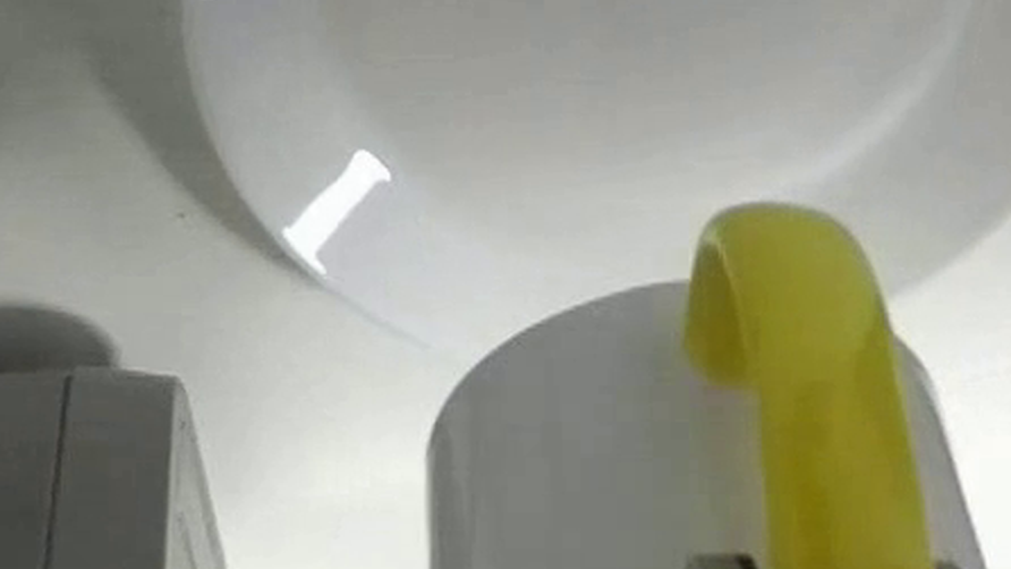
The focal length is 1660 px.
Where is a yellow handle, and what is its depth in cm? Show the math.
Position in the image: (789, 336)
Edges: (766, 542), (919, 492)
Span in pixels = √((919 − 766)² + (542 − 492)²) = 161 px
Real span ≈ 1.5 cm
Distance = focal length × real span / span in pixels = 1660 × 1.5 / 161 = 15.5 cm
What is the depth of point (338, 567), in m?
0.440
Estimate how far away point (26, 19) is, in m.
0.312
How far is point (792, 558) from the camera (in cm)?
15.7
